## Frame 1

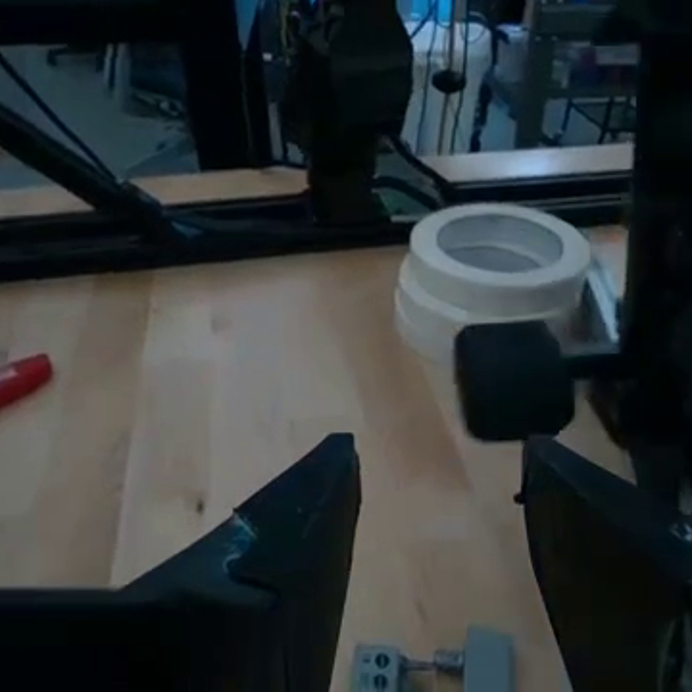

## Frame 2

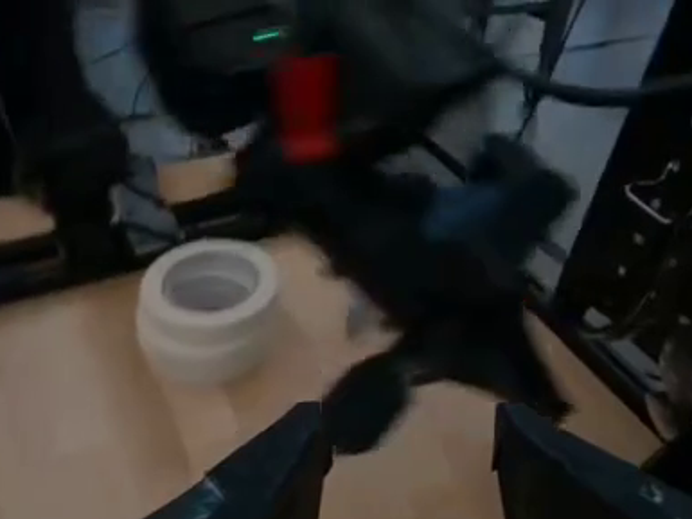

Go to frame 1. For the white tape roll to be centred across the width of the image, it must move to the left.
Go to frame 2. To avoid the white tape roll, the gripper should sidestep right.
